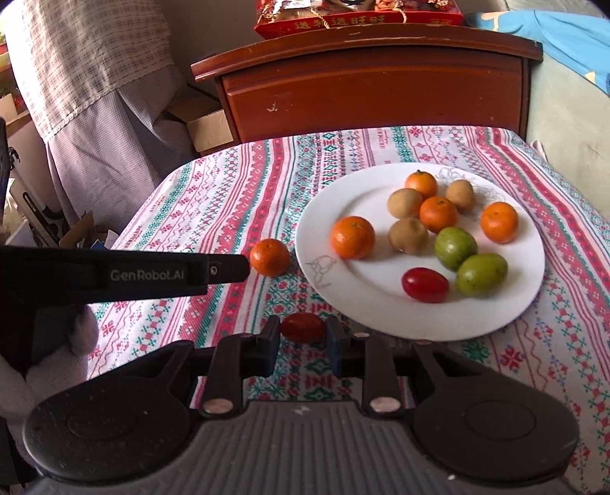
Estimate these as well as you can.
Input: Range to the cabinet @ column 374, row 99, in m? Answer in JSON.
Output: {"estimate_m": 0.323}
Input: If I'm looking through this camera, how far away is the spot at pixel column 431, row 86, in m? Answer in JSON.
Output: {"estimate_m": 0.294}
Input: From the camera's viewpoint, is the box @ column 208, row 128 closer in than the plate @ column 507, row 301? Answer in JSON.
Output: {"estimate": false}
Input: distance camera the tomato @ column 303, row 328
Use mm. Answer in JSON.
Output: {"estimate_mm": 139}
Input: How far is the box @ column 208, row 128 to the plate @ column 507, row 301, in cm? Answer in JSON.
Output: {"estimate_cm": 55.5}
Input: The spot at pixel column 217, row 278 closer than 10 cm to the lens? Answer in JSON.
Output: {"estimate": false}
